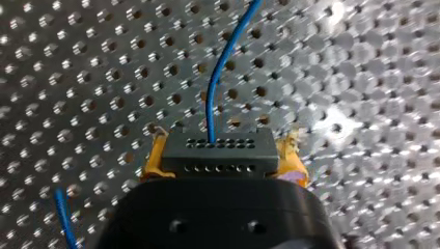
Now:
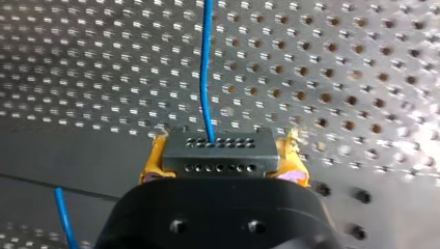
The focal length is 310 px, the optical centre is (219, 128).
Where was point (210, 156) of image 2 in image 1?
moved
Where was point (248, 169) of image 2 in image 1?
moved
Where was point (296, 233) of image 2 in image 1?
on the gripper
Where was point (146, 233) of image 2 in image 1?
on the gripper
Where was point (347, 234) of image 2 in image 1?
out of view
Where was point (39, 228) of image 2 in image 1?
out of view
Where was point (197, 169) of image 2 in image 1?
moved
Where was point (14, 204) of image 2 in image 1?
out of view
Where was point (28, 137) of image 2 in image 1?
out of view
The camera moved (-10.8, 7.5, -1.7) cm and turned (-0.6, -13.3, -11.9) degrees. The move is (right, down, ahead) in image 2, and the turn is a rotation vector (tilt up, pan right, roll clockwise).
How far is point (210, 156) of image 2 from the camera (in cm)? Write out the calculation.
Same point in image 1: it moved, so can't triangulate
Depth by eye ≈ 11.4 cm
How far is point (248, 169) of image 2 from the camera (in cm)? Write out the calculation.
Same point in image 1: it moved, so can't triangulate
Depth by eye ≈ 11.5 cm
